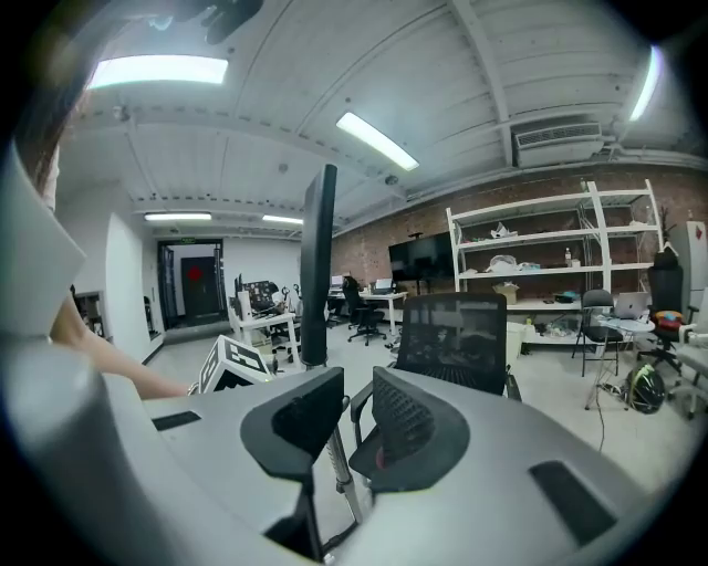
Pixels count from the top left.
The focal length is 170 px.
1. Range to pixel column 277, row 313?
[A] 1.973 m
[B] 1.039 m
A
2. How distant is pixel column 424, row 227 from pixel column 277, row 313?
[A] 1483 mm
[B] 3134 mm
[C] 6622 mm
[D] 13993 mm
B
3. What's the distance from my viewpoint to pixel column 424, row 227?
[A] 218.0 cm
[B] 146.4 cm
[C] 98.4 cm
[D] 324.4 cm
D
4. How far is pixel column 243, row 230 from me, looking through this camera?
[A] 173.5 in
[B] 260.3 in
A
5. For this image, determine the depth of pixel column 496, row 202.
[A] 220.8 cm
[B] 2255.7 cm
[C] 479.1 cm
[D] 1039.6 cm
A
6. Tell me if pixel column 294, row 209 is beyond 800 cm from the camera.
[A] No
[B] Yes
A
